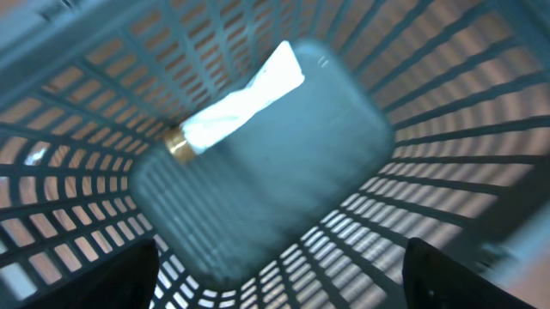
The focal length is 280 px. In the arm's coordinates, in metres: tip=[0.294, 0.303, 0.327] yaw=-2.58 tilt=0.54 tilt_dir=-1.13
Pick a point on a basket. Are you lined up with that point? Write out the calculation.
Basket: pixel (117, 65)
Spot straight below the gripper: (259, 195)
Gap right in the image: about -0.117 m
Gap up in the image: about 0.115 m
Image right, in the arm's axes = (cos(yaw), sin(yaw)) = (cos(-2.58), sin(-2.58)) = (-0.846, -0.533)
Image up, in the arm's axes = (-sin(yaw), cos(yaw)) = (0.533, -0.846)
Move = gap right * image right + gap up * image up = -0.117 * (-0.846, -0.533) + 0.115 * (0.533, -0.846) = (0.160, -0.035) m
New position = tip + move = (0.294, 0.303) + (0.160, -0.035) = (0.454, 0.268) m
Length of the move = sqrt(0.160^2 + (-0.035)^2) = 0.164 m
Lined up (within 0.02 m)? 0.164 >= 0.02, so no
